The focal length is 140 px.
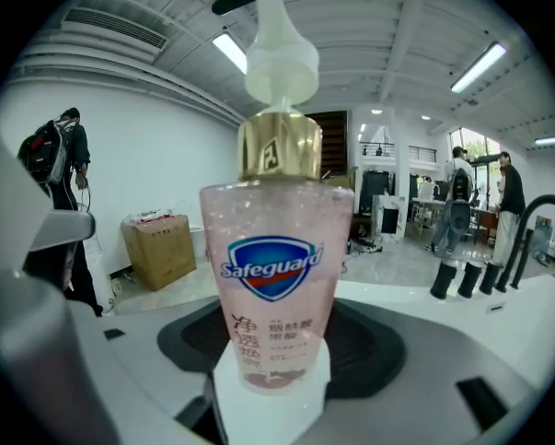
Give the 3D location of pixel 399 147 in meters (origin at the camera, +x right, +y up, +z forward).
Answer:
(2.196, 1.369, 1.855)

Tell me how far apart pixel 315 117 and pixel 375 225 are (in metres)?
2.664

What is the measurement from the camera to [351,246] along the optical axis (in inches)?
68.60

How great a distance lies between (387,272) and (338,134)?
3.225 meters

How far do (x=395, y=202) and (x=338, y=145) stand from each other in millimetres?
2344

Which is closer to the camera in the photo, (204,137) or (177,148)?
(177,148)

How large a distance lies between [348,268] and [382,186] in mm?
1991

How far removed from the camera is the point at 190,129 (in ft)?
6.176

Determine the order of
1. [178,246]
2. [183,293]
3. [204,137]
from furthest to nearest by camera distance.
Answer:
1. [204,137]
2. [178,246]
3. [183,293]

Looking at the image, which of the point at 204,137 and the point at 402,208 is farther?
the point at 204,137

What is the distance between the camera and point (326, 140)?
3212 mm

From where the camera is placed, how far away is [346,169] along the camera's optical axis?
12.406 feet

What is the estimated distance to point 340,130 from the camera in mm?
2868

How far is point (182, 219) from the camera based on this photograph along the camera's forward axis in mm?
1275

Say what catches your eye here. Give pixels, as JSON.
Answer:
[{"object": "bottle", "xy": [273, 278]}]

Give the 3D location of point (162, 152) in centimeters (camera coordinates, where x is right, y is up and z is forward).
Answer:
(-163.1, 100.6, 154.3)

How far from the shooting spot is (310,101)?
2.243 meters

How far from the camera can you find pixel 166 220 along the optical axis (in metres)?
1.115
